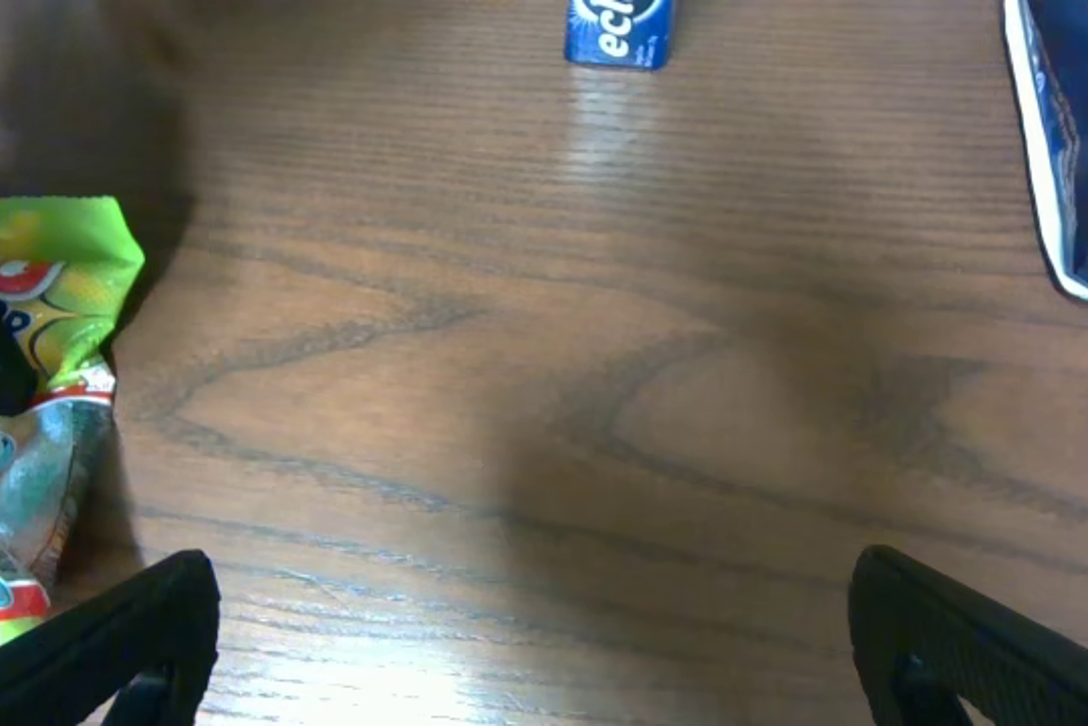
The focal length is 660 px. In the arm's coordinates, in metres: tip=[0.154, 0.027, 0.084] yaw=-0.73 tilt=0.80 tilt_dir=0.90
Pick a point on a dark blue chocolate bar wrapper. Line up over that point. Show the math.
Dark blue chocolate bar wrapper: at (1082, 63)
Going straight down, the gripper lands at: (544, 606)
Error right in the image ≈ 0.178 m
Error up in the image ≈ 0.169 m
Image right, in the arm's axes = (cos(yaw), sin(yaw)) = (cos(-0.73), sin(-0.73)) = (0.745, -0.667)
Image up, in the arm's axes = (-sin(yaw), cos(yaw)) = (0.667, 0.745)
Move = error right × image right + error up × image up = 0.178 × (0.745, -0.667) + 0.169 × (0.667, 0.745) = (0.245, 0.007) m
Target = tip + move = (0.154, 0.027) + (0.245, 0.007) = (0.399, 0.034) m
Distance to move = √(0.245² + 0.007²) = 0.245 m
Lined up before moving (within 0.02 m)? 0.245 ≥ 0.02, so no
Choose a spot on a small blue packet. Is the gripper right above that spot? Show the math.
Small blue packet: at (613, 33)
Going straight down, the gripper lands at: (544, 606)
Error right in the image ≈ 0.025 m
Error up in the image ≈ 0.191 m
Image right, in the arm's axes = (cos(yaw), sin(yaw)) = (cos(-0.73), sin(-0.73)) = (0.745, -0.667)
Image up, in the arm's axes = (-sin(yaw), cos(yaw)) = (0.667, 0.745)
Move = error right × image right + error up × image up = 0.025 × (0.745, -0.667) + 0.191 × (0.667, 0.745) = (0.146, 0.126) m
Target = tip + move = (0.154, 0.027) + (0.146, 0.126) = (0.300, 0.153) m
Distance to move = √(0.146² + 0.126²) = 0.193 m
Lined up (within 0.02 m)? 0.193 ≥ 0.02, so no
